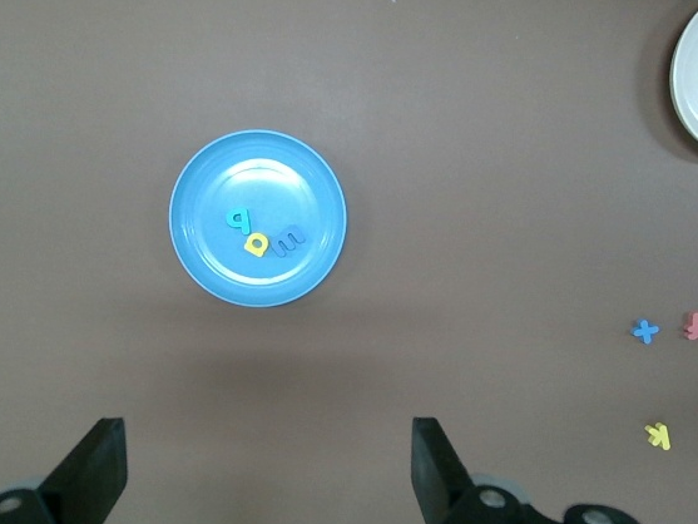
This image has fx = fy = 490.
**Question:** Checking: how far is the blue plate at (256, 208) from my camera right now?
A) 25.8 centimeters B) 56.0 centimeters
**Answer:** B

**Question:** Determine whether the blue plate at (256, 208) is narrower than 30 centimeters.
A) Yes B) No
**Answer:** A

